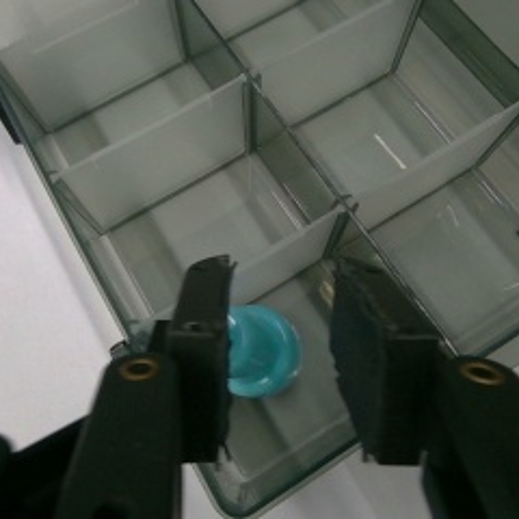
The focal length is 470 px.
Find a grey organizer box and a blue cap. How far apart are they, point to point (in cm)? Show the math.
Grey organizer box: pixel (284, 135), depth ≈ 13.3 cm
Blue cap: pixel (264, 355), depth ≈ 9.2 cm
Difference across the image ≈ 5.5 cm
Depth difference = 13.3 - 9.2 = 4.1 cm
Straight-line distance = sqrt(difference across the image^2 + depth difference^2) = sqrt(5.5^2 + 4.1^2) = 6.9 cm
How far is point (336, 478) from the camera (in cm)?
14.0
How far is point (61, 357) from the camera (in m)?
0.155
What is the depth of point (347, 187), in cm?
16.7
